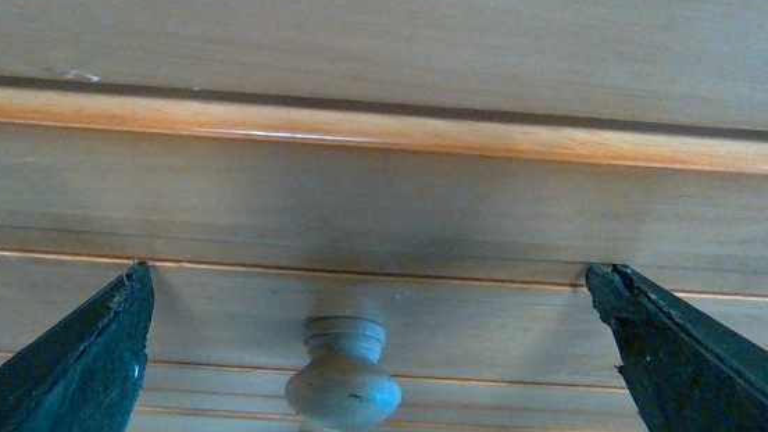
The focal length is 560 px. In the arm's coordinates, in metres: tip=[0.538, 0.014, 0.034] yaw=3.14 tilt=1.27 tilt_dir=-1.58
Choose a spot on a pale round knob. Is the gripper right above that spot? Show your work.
Pale round knob: pixel (345, 386)
Spot straight below the gripper: (367, 273)
Gap right in the picture ~ -0.003 m
Gap up in the picture ~ -0.011 m
Picture right, in the arm's axes = (cos(yaw), sin(yaw)) = (cos(3.14), sin(3.14)) = (-1.000, 0.002)
Picture up, in the arm's axes = (-sin(yaw), cos(yaw)) = (-0.002, -1.000)
Move = gap right * picture right + gap up * picture up = -0.003 * (-1.000, 0.002) + (-0.011) * (-0.002, -1.000) = (0.003, 0.011) m
Target = tip + move = (0.538, 0.014) + (0.003, 0.011) = (0.541, 0.025) m
Distance to move = sqrt(0.003**2 + 0.011**2) = 0.011 m
Lined up (within 0.02 m)? 0.011 < 0.02, so yes
